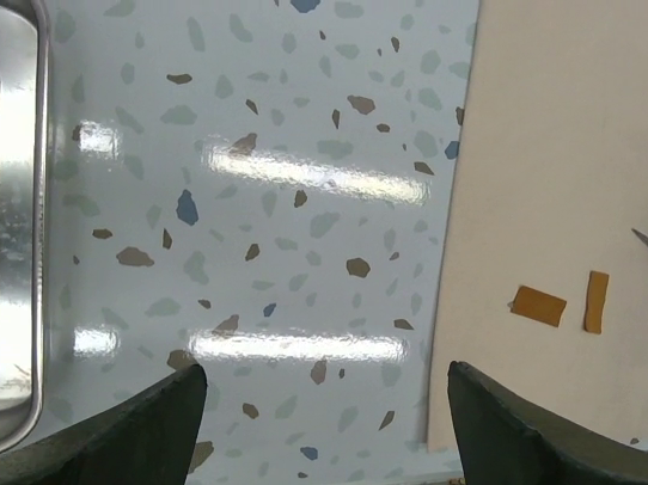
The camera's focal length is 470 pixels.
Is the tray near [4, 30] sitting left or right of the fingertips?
For the tray near [4, 30], it's left.

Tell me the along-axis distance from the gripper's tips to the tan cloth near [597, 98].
The tan cloth near [597, 98]: 30.6 centimeters.

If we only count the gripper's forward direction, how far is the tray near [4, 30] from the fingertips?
The tray near [4, 30] is 18.6 centimeters ahead.

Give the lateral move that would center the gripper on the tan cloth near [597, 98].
It comes to 22.1 centimeters to the right.

